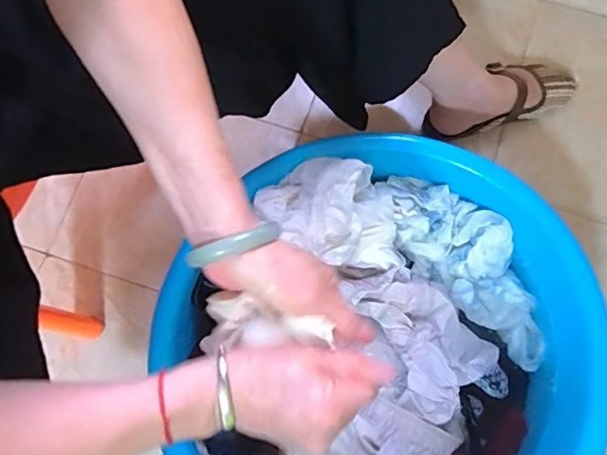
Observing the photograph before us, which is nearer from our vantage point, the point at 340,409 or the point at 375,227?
the point at 340,409

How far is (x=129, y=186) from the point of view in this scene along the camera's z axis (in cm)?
78.6

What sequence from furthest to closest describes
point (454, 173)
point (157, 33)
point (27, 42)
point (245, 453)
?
point (454, 173)
point (245, 453)
point (27, 42)
point (157, 33)

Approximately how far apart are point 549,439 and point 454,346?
142mm

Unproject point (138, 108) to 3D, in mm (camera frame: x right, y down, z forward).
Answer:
(-104, -75, 326)

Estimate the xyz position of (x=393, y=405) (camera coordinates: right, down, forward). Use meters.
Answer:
(0.106, 0.209, 0.587)

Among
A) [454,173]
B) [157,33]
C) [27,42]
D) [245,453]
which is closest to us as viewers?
[157,33]

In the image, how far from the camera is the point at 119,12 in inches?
12.08

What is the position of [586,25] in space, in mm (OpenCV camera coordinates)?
(460, -329, 792)

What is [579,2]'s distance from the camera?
2.586 ft

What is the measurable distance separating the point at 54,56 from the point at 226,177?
7.66 inches

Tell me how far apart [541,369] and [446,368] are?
122mm

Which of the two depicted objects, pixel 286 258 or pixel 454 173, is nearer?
pixel 286 258

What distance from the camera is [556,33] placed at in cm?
80.4

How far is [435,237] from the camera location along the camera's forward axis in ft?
2.040

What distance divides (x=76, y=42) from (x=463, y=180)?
0.442 metres

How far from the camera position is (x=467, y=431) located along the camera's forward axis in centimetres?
57.6

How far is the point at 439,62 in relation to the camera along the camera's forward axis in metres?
0.607

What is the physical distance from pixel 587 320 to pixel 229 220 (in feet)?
1.438

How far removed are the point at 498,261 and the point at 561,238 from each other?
0.079m

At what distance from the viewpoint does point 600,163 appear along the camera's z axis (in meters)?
0.748

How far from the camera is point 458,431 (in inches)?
22.75
